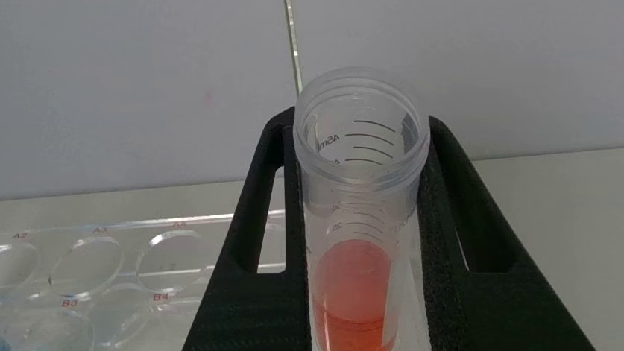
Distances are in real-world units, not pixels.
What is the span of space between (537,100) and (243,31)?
0.624 ft

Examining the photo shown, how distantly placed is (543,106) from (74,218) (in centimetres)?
32.7

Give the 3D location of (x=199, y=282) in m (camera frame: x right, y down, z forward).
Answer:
(-0.065, 0.061, 0.282)

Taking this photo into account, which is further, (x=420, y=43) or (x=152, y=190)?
(x=152, y=190)

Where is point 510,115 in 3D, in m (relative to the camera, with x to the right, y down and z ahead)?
(0.130, -0.039, 0.312)

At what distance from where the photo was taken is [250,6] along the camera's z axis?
0.26m

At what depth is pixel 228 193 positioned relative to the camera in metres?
0.34

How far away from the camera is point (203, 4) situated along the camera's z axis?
0.26 metres

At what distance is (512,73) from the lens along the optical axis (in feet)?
0.95

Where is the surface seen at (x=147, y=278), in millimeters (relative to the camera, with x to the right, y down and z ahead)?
(-96, 60, 288)

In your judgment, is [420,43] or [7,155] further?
[7,155]

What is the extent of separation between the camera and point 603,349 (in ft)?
0.78

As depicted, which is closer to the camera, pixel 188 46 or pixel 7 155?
pixel 188 46

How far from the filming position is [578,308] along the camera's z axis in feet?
0.84

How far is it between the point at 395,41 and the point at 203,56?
0.368ft

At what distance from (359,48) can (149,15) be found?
4.72 inches

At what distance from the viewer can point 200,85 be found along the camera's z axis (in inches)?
11.57

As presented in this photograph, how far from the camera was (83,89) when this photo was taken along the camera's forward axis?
297 mm

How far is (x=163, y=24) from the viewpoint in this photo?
265 millimetres

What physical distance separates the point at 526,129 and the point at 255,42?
0.19 m

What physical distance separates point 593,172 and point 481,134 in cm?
8.0
